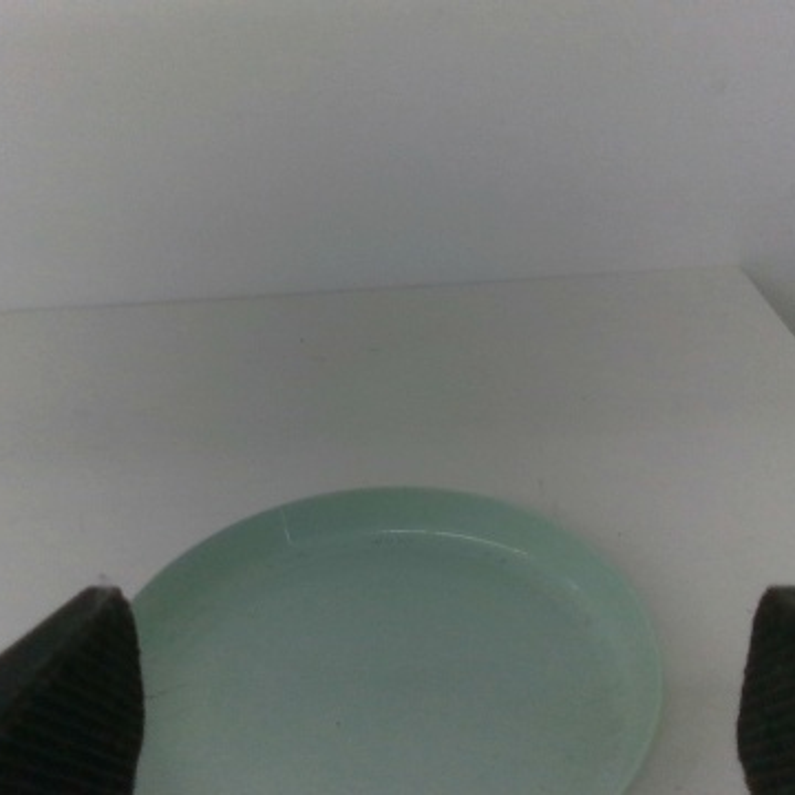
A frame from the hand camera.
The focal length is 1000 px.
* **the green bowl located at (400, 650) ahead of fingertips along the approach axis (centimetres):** 20.7
